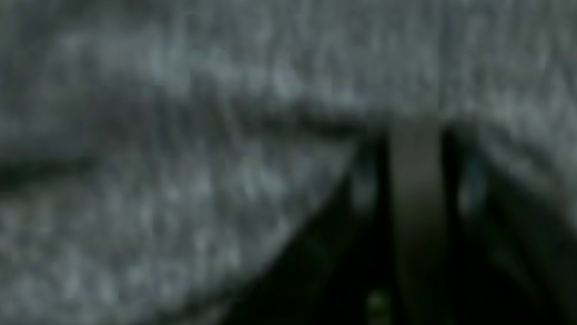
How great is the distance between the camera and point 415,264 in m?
0.098

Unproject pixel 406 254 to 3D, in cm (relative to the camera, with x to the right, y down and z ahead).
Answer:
(1.9, 1.5, 9.8)

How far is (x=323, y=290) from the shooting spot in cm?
7.7

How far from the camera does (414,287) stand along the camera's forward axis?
0.098m

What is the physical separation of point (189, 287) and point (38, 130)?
0.128ft

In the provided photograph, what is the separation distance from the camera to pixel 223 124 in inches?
4.64

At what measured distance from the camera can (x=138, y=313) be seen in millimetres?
111

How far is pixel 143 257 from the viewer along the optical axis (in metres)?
0.113

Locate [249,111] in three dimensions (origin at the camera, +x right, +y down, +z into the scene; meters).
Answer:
(-0.006, -0.009, 0.117)

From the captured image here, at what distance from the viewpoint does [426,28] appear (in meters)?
0.119

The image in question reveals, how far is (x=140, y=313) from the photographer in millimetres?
111

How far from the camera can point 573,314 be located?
63mm

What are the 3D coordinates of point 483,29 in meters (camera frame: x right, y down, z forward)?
(0.038, -0.026, 0.116)
